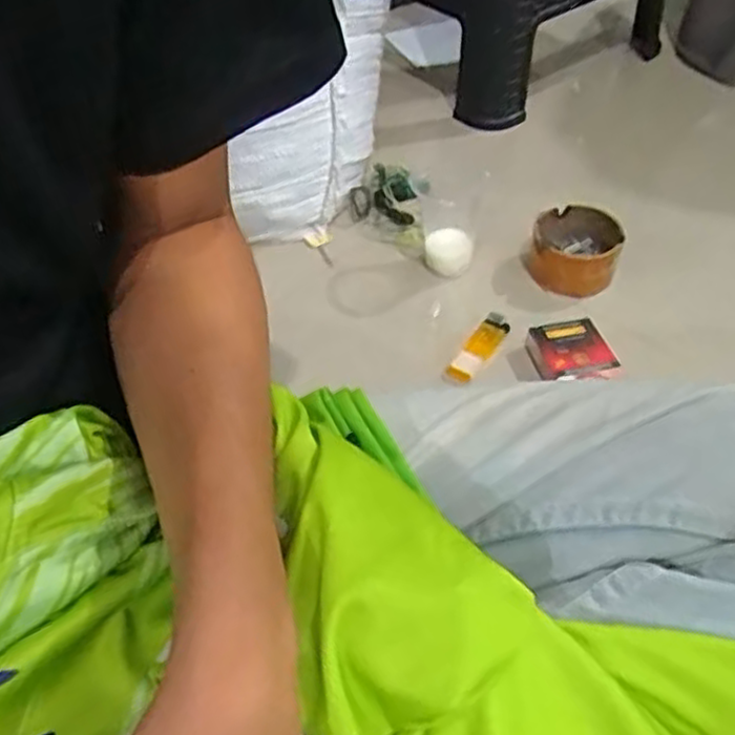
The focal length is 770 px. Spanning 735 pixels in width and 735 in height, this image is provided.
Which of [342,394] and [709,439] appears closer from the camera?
[709,439]

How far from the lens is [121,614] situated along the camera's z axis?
1.064ft

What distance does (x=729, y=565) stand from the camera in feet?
1.075

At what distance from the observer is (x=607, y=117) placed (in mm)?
1123

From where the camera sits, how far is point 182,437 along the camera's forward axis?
12.13 inches

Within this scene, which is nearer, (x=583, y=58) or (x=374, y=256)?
(x=374, y=256)

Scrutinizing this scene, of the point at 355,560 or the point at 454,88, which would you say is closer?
the point at 355,560

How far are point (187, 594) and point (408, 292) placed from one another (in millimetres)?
505

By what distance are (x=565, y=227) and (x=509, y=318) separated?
0.114 m

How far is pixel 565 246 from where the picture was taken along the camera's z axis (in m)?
0.735

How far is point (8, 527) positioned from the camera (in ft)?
0.966

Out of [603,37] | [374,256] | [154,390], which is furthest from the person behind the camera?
[603,37]

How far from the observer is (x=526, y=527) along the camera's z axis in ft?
1.166

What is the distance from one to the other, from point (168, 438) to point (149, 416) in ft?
0.072

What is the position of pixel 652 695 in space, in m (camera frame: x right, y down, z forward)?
(0.116, 0.134, 0.316)

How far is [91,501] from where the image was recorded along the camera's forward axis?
1.060 ft

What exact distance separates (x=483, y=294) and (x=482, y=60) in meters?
0.309

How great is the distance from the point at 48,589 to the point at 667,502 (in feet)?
0.850

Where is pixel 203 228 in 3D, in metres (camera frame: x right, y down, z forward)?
(-0.077, -0.065, 0.363)

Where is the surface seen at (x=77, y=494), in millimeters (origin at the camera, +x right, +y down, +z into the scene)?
(-120, 52, 320)

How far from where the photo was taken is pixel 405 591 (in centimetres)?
28.9

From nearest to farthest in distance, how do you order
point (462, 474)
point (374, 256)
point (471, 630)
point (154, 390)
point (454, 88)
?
point (471, 630) → point (154, 390) → point (462, 474) → point (374, 256) → point (454, 88)

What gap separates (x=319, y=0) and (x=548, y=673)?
0.291 meters
